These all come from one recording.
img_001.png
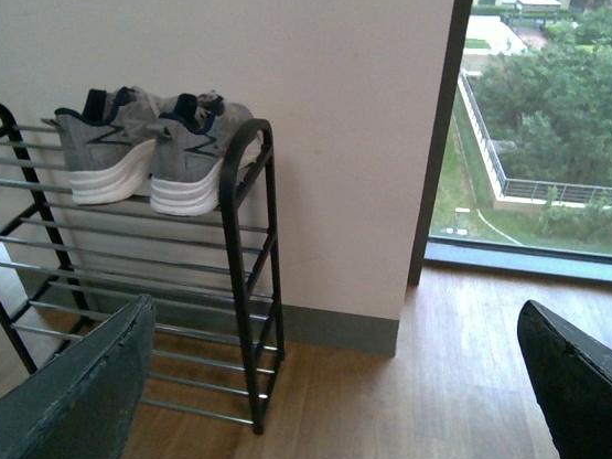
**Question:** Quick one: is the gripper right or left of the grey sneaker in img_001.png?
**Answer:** right

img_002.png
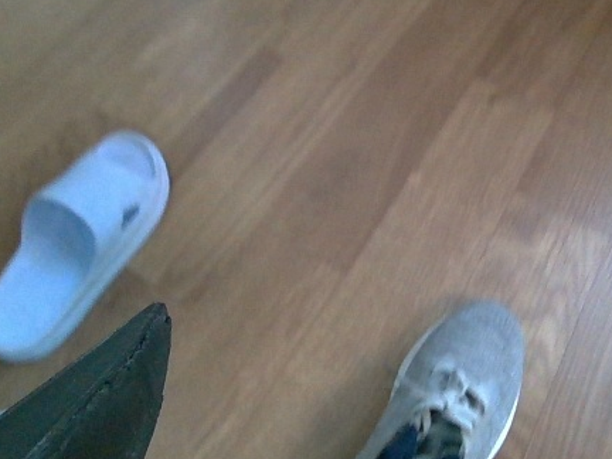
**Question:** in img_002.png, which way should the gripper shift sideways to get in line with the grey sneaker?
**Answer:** right

